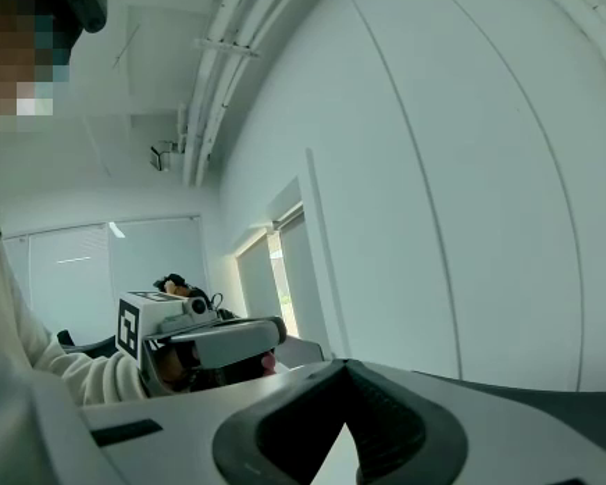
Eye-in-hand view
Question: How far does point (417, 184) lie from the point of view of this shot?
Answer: It's about 0.513 m away.

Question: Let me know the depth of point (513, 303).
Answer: Roughly 0.308 m from the viewpoint.

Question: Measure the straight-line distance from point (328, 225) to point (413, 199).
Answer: I'd say 0.392 m.

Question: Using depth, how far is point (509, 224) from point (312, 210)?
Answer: Straight line: 0.732 m.

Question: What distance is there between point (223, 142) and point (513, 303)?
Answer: 2.941 m or so.

